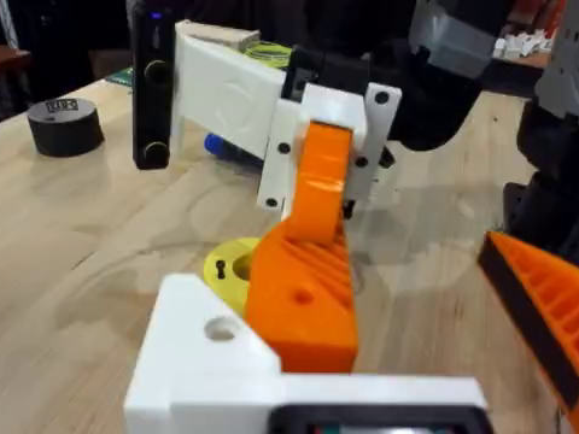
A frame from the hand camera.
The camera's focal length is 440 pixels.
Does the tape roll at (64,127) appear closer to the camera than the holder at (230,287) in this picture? No
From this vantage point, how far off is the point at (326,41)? Approx. 33.2 centimetres
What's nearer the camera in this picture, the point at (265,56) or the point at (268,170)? The point at (268,170)
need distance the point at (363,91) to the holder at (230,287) Approx. 20.6 centimetres
